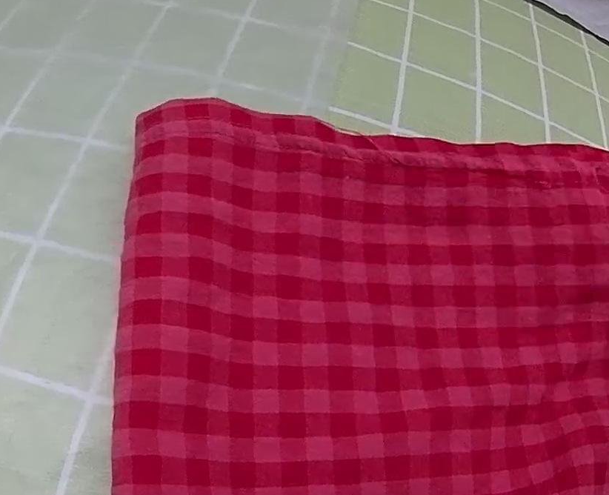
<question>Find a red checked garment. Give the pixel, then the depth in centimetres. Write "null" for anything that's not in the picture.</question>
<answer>(432, 347), 18.2 cm</answer>
